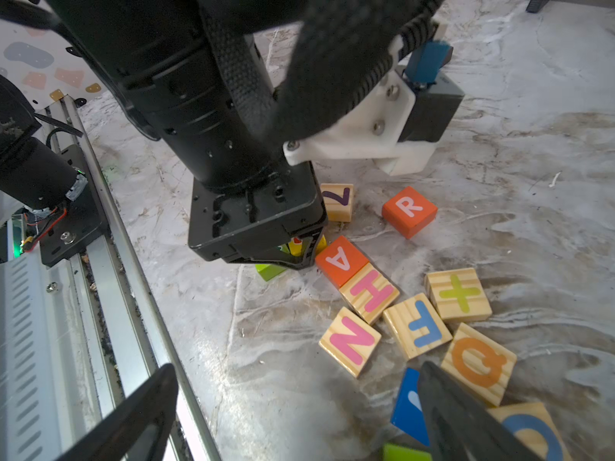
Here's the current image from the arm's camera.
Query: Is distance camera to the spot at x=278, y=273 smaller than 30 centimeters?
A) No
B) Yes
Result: B) Yes
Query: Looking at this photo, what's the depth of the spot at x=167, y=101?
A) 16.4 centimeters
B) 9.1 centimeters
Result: B) 9.1 centimeters
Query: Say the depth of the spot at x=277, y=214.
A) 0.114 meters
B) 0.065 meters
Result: A) 0.114 meters
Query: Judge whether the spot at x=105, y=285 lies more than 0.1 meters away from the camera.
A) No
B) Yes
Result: B) Yes
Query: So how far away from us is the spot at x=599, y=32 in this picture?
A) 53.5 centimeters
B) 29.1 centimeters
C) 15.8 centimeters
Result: B) 29.1 centimeters
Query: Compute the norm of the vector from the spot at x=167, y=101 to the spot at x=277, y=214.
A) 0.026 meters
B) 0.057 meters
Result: B) 0.057 meters
